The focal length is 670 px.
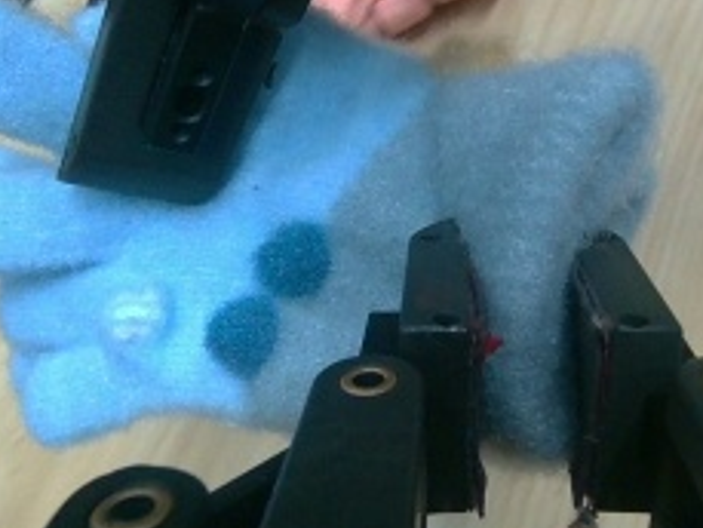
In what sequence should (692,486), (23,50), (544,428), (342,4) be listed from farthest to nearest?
(342,4)
(23,50)
(544,428)
(692,486)

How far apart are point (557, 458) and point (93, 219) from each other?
0.293ft

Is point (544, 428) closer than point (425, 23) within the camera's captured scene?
Yes

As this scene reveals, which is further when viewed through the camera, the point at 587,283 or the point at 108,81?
the point at 108,81

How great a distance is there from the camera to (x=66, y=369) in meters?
0.132

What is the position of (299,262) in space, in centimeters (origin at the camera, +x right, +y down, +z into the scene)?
(-0.9, 0.0, 11.9)

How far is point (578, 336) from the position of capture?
8.4 centimetres

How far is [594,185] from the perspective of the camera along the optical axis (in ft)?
0.313

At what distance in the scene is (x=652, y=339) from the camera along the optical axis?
7.0 cm

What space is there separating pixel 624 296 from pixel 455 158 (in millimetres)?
44

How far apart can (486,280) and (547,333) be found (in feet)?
0.037

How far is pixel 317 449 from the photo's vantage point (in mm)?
62

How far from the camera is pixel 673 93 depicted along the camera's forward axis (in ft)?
0.787

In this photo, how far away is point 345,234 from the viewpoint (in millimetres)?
119

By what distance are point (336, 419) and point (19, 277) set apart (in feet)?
0.289

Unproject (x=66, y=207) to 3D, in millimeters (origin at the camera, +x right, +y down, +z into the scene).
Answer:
(-50, -10, 126)

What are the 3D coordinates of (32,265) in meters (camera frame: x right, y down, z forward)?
(-0.056, 0.000, 0.128)

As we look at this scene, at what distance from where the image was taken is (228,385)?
13.2 centimetres

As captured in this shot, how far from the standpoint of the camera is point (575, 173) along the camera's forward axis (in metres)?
0.093

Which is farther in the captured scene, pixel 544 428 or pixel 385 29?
pixel 385 29

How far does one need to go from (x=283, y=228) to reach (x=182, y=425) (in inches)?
6.82

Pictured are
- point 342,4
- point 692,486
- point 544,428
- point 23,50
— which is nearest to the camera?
point 692,486
